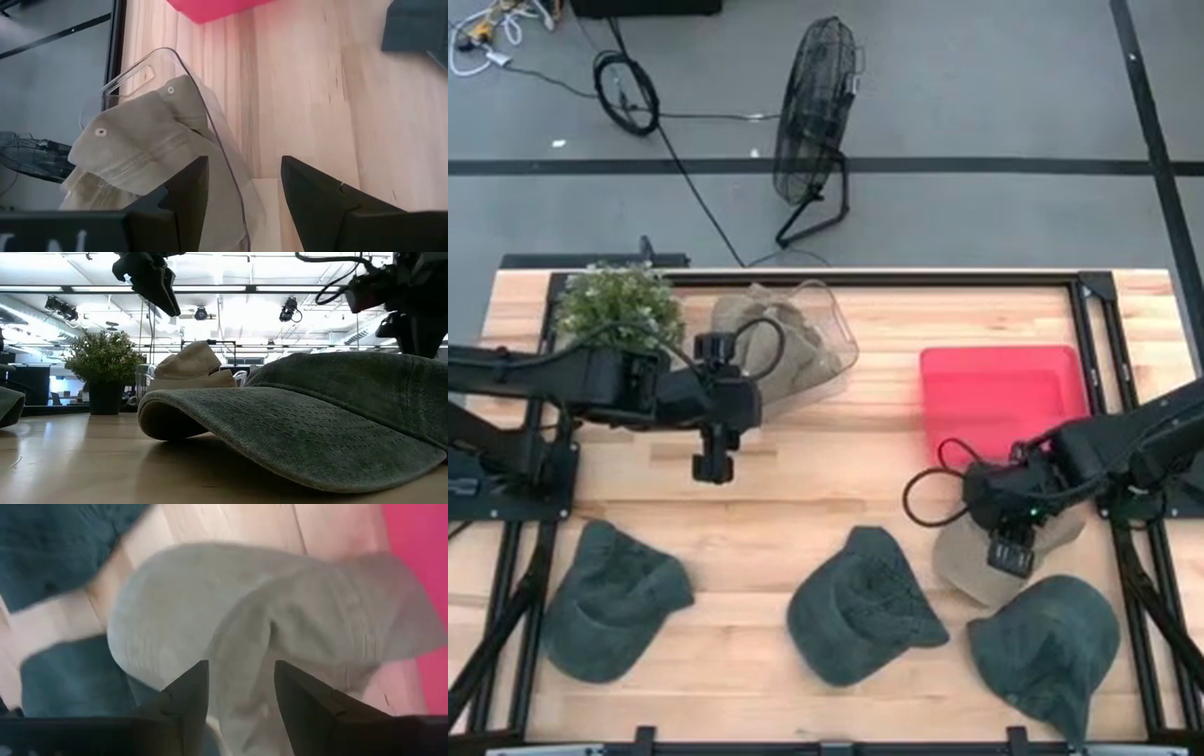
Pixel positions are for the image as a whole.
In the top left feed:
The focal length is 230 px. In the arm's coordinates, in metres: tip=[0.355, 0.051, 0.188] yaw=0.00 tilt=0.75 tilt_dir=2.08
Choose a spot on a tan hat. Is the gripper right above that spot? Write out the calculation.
Tan hat: pixel (140, 146)
Where the gripper would land: (299, 184)
Offset right in the image: about -0.112 m
Offset up in the image: about 0.028 m
Image right, in the arm's axes = (cos(yaw), sin(yaw)) = (cos(0.00), sin(0.00)) = (1.000, 0.000)
Image up, in the arm's axes = (-sin(yaw), cos(yaw)) = (0.000, 1.000)
Move = offset right * image right + offset up * image up = -0.112 * (1.000, 0.000) + 0.028 * (0.000, 1.000) = (-0.112, 0.028) m
Target = tip + move = (0.355, 0.051) + (-0.112, 0.028) = (0.243, 0.079) m
Length of the move = sqrt((-0.112)^2 + 0.028^2) = 0.115 m
Lined up (within 0.02 m)? 0.115 >= 0.02, so no
